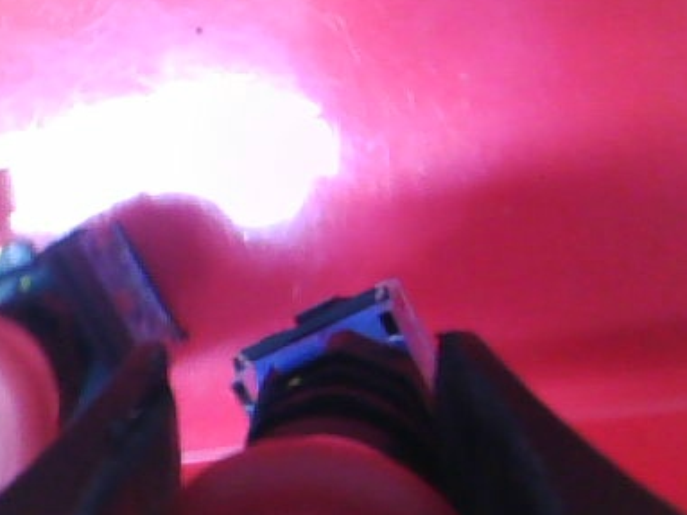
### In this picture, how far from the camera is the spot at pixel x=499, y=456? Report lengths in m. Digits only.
0.089

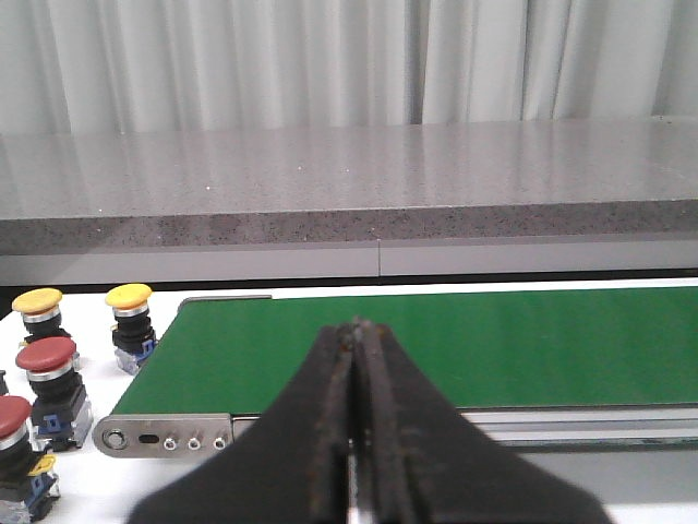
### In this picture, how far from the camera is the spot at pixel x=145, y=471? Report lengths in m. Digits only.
0.367

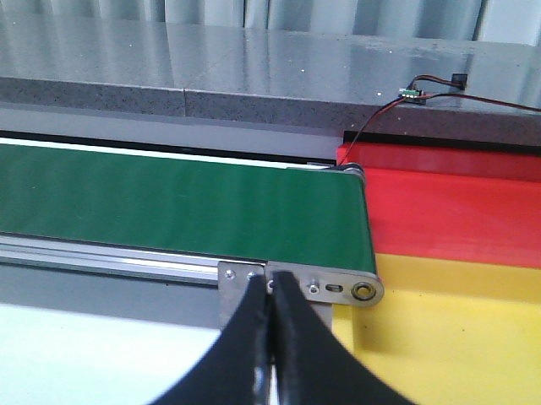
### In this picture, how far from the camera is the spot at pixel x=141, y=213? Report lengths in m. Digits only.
0.338

